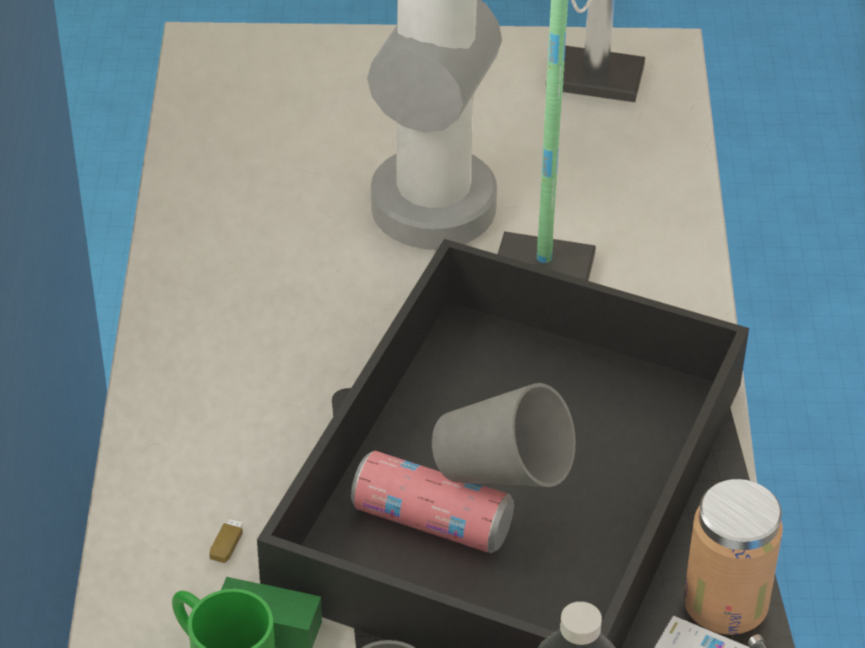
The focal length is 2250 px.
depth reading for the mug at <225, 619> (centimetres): 184
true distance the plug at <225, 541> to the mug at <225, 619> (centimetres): 12
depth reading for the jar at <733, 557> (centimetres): 180
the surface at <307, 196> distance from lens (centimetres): 227
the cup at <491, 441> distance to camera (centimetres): 185
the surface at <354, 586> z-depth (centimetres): 184
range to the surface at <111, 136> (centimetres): 350
